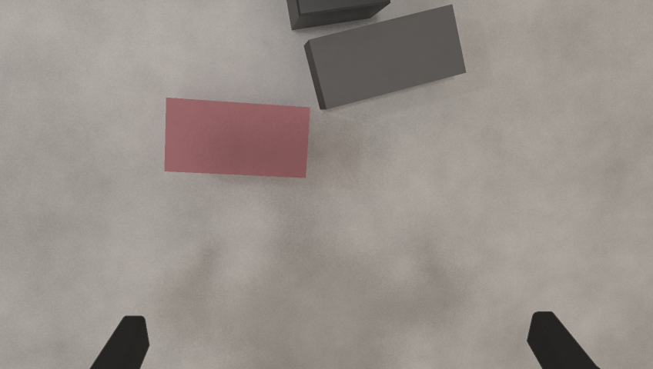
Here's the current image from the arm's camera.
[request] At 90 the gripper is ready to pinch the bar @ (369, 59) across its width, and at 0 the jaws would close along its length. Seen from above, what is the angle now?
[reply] approx. 15°
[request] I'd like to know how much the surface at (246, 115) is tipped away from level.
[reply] approx. 0°
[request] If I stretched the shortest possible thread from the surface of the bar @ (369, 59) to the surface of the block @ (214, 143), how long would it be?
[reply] approx. 0.8 cm
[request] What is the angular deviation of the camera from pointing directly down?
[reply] approx. 12°
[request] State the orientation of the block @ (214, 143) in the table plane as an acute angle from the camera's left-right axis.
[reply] approx. 4°
